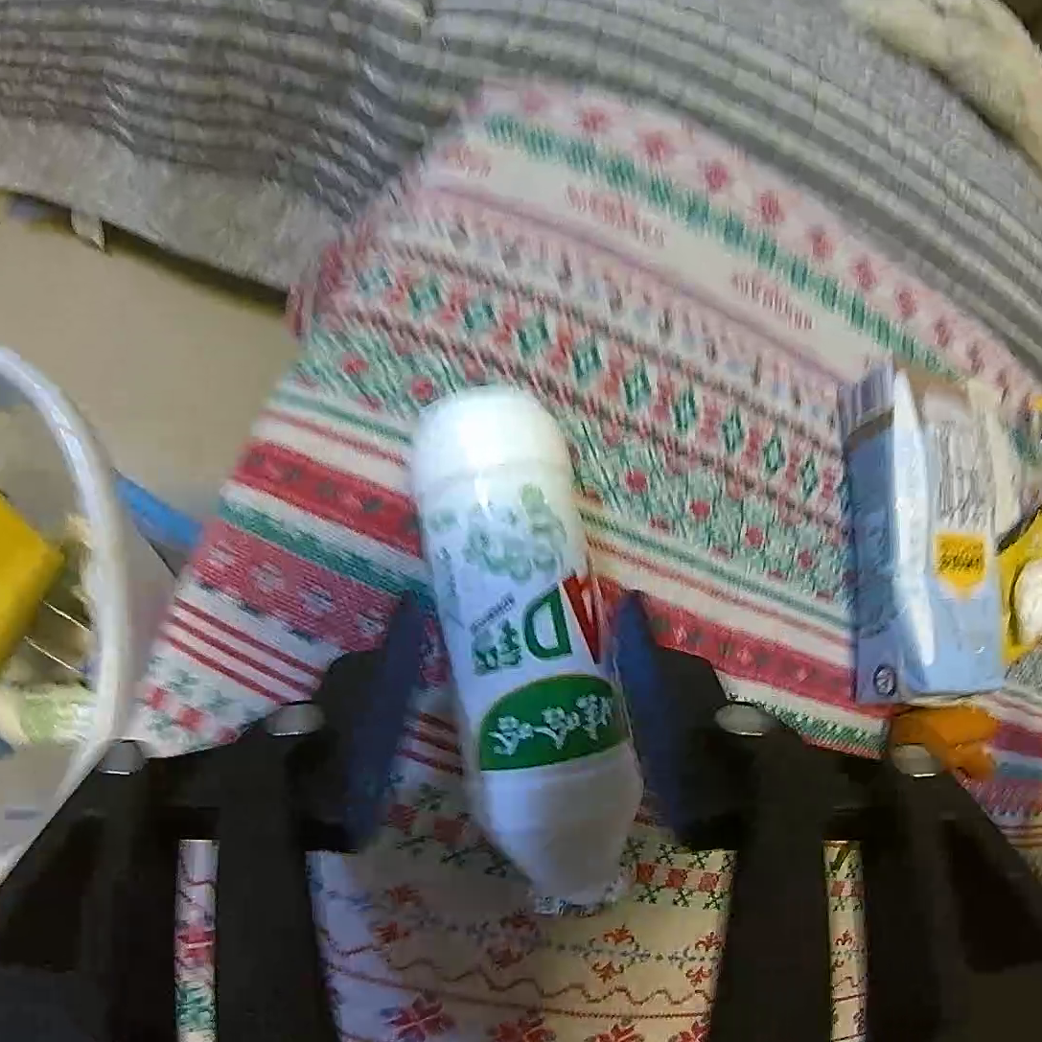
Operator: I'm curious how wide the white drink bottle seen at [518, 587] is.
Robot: approx. 2.8 centimeters
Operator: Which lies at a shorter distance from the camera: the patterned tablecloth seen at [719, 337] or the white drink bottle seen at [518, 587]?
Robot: the white drink bottle
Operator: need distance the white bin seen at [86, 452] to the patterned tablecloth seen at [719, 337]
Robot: approx. 21.1 centimeters
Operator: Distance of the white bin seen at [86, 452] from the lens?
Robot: approx. 13.9 centimeters
